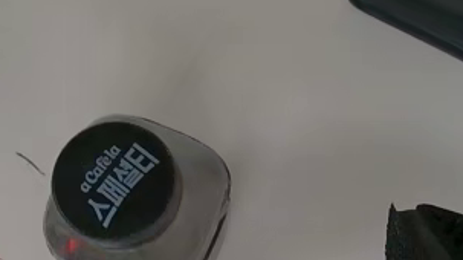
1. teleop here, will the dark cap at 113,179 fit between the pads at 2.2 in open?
Yes
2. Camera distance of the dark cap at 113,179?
0.186 m.
